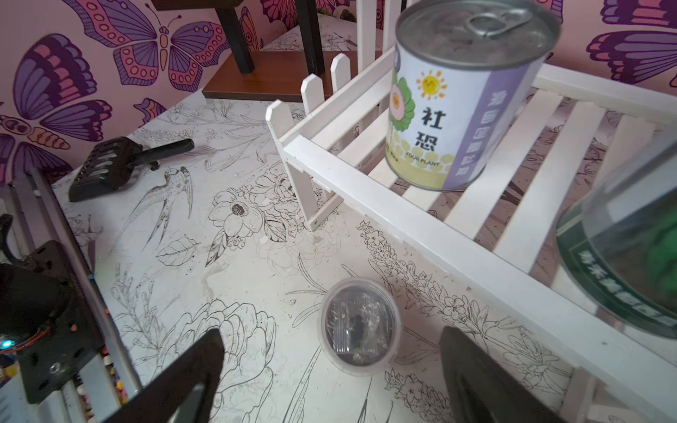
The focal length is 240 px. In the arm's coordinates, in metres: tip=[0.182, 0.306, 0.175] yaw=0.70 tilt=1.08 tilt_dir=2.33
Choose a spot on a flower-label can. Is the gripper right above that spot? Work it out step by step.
Flower-label can: pixel (471, 47)
Spot straight below the gripper: (349, 364)
Offset right in the image ≈ 0.071 m
Offset up in the image ≈ 0.109 m
Image right, in the arm's axes = (cos(yaw), sin(yaw)) = (cos(0.70), sin(0.70)) = (0.765, 0.644)
Image up, in the arm's axes = (-sin(yaw), cos(yaw)) = (-0.644, 0.765)
Move = offset right × image right + offset up × image up = 0.071 × (0.765, 0.644) + 0.109 × (-0.644, 0.765) = (-0.016, 0.129) m
Target = tip + move = (0.182, 0.306) + (-0.016, 0.129) = (0.166, 0.435) m
Length of the move = √((-0.016)² + 0.129²) = 0.130 m
Lined up (within 0.02 m)? 0.130 ≥ 0.02, so no
